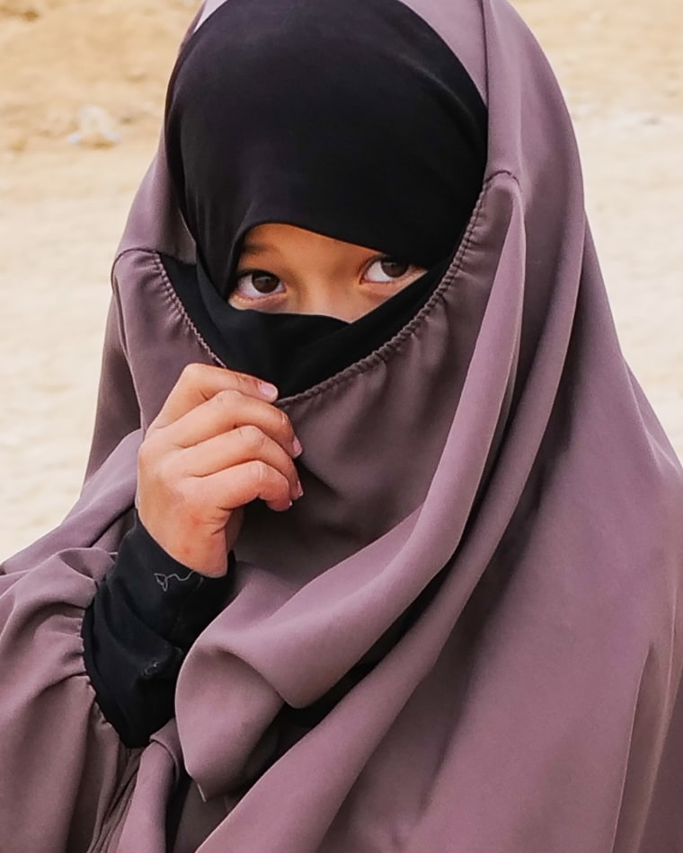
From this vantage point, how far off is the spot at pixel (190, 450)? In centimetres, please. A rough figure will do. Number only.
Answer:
77
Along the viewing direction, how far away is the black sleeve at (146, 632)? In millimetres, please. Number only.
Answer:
793
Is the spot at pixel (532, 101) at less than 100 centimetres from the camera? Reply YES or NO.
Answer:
YES
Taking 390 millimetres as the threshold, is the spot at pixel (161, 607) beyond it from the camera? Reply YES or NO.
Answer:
YES
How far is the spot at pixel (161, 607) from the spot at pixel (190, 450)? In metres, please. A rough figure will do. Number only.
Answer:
0.07
